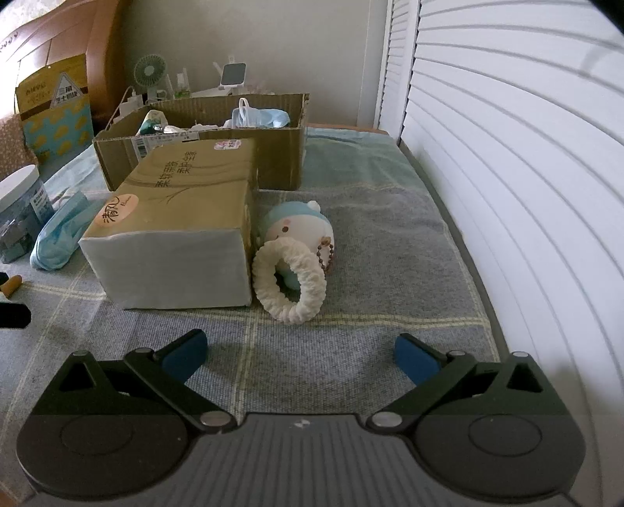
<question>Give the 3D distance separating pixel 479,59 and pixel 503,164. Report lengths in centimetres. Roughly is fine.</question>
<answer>11 cm</answer>
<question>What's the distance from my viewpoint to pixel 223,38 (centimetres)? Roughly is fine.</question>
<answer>71 cm</answer>
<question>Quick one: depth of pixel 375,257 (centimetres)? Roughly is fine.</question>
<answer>20 cm</answer>
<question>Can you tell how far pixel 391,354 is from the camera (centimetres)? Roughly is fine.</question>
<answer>15 cm</answer>
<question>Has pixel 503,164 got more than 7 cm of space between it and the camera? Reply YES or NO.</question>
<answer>YES</answer>
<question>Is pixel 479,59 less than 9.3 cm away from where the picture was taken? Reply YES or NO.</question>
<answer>NO</answer>
